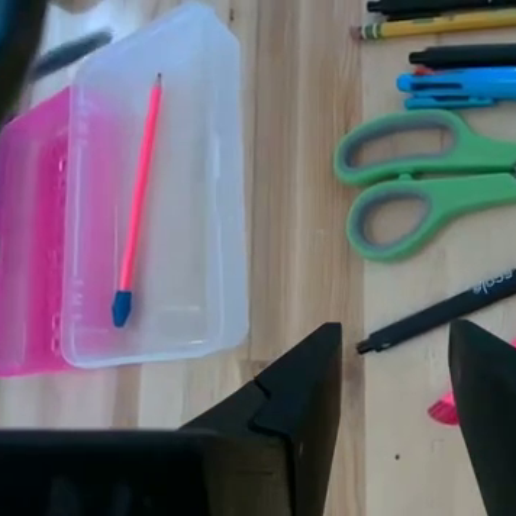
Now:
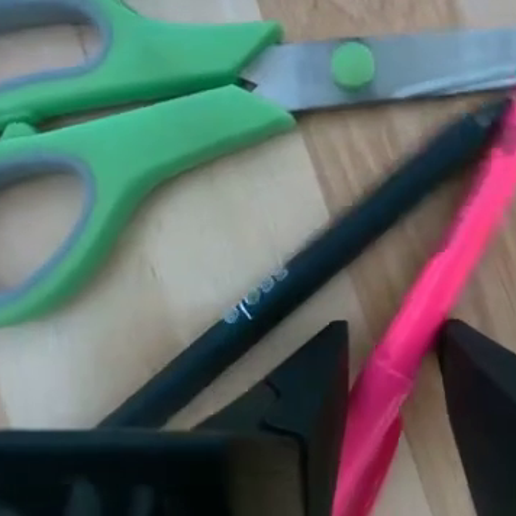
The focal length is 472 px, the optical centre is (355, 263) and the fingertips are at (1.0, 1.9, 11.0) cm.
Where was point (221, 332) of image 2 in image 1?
[468, 296]
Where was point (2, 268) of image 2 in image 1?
[380, 236]
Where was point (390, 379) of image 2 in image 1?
out of view
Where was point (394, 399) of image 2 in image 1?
out of view
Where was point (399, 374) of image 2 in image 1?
out of view
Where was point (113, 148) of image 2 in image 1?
[443, 193]
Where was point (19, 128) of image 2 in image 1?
[406, 176]
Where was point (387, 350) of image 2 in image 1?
out of view
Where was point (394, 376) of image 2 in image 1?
out of view
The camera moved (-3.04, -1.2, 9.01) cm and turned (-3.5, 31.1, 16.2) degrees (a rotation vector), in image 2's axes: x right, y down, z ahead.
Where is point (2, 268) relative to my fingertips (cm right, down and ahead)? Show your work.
Same point in image 1: (380, 236)
Lens distortion: small
Without the rotation = (380, 236) rotated by (3.5, -31.1, -16.2) degrees = (91, 235)
Shift in x = 91 − 2 = 89 px
Pixels from centre = 91 − 355 = -264 px
Depth = (focal length × move right − pixels from centre × move ahead) ÷ shift = (472 × (-3.04) − (-264) × 9.01) ÷ 89 = (-1434.88 − (-2378.64)) ÷ 89 = 943.76 ÷ 89 = 10.6 cm
Right of the camera = (x − centre x) × depth ÷ focal length = (2 − 355) × 10.6 ÷ 472 = -7.9 cm
Down from the camera = (y − centre y) × depth ÷ focal length = (268 − 263) × 10.6 ÷ 472 = 0.1 cm
Offset = (right, down, depth) − fingertips = (-7.9, 0.1, 10.6) − (1.0, 1.9, 11.0) = (-8.9, -1.8, -0.4) cm
Would closing now pinch that exact spot? no
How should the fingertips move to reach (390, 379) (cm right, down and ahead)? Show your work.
Same point in image 1: out of view, so can't triangulate
Depth by eye ≈ 9.2 cm
Right of the camera = (x − centre x) × depth ÷ focal length = (390 − 355) × 9.2 ÷ 472 = 0.7 cm
Down from the camera = (y − centre y) × depth ÷ focal length = (379 − 263) × 9.2 ÷ 472 = 2.3 cm
Offset = (right, down, depth) − fingertips = (0.7, 2.3, 9.2) − (1.0, 1.9, 11.0) = (-0.3, 0.4, -1.8) cm
Would closing now pinch that exact spot? yes
